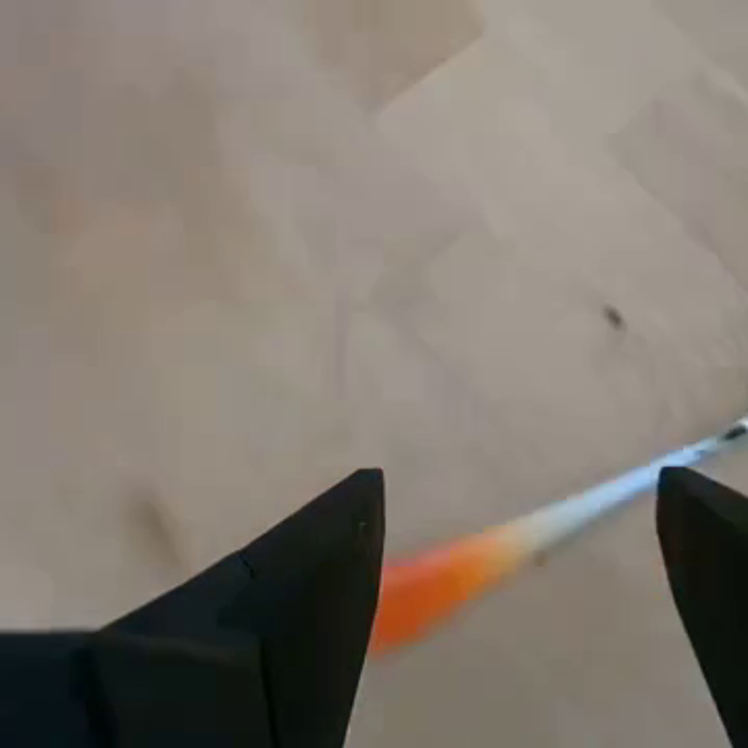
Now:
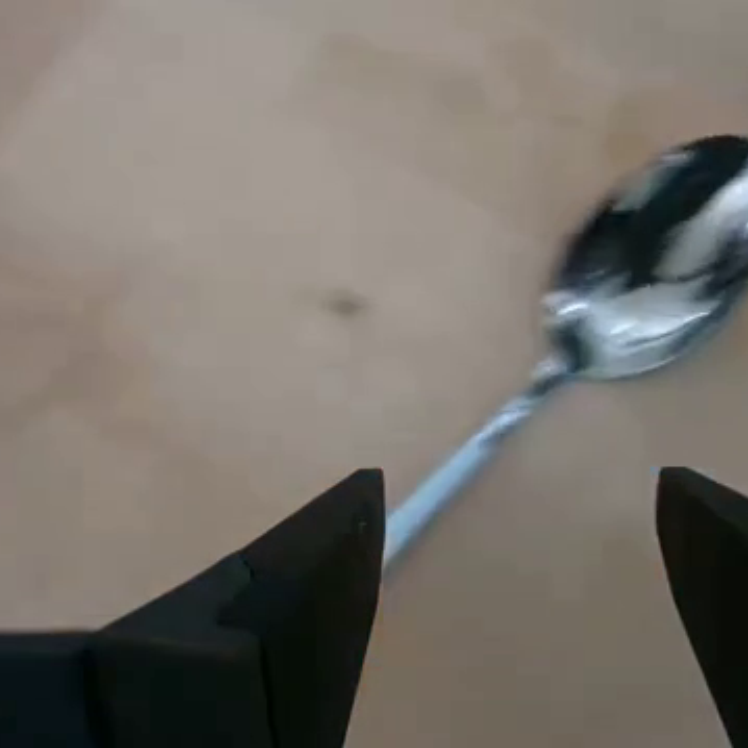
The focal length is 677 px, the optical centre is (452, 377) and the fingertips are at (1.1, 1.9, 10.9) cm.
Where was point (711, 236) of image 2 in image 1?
out of view
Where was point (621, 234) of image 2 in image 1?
out of view
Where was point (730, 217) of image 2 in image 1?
out of view
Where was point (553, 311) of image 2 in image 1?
out of view
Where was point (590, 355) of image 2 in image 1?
out of view
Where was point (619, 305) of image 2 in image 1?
out of view
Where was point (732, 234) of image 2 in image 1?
out of view
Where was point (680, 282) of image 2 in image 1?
out of view
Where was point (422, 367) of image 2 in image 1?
[656, 388]
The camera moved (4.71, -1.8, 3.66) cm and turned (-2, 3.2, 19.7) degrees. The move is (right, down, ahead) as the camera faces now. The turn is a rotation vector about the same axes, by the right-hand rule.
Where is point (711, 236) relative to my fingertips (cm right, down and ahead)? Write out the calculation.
Match in image 1: out of view, so can't triangulate
Depth by eye: about 12.8 cm
Right of the camera = (x - centre x) * depth / focal length = (711 - 452) * 12.8 / 677 = 4.9 cm
Down from the camera = (y - centre y) * depth / focal length = (236 - 377) * 12.8 / 677 = -2.7 cm
From the fingertips = (right, down, depth) - fingertips = (4.9, -2.7, 12.8) - (1.1, 1.9, 10.9) = (3.8, -4.6, 1.9) cm
Would the fingertips close on that exact spot? no
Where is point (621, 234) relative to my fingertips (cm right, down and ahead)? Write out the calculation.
Match in image 1: out of view, so can't triangulate
Depth by eye: about 13.1 cm
Right of the camera = (x - centre x) * depth / focal length = (621 - 452) * 13.1 / 677 = 3.3 cm
Down from the camera = (y - centre y) * depth / focal length = (234 - 377) * 13.1 / 677 = -2.8 cm
From the fingertips = (right, down, depth) - fingertips = (3.3, -2.8, 13.1) - (1.1, 1.9, 10.9) = (2.2, -4.7, 2.2) cm
Would the fingertips close on that exact spot? no
